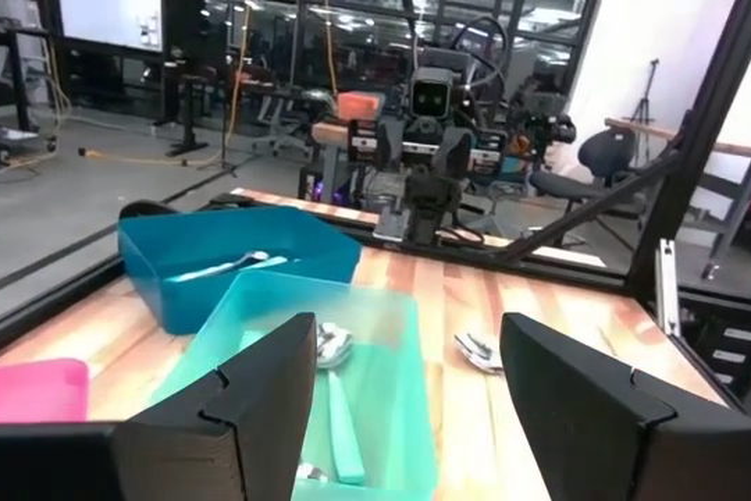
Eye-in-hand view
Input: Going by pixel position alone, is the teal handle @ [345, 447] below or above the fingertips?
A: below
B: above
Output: A
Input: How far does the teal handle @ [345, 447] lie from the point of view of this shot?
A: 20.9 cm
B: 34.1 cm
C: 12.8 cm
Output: B
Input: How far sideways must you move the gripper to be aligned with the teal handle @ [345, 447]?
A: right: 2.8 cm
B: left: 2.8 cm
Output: B
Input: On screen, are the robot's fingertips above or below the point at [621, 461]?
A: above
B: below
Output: A
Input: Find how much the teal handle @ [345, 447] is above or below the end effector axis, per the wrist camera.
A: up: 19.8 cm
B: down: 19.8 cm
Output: B
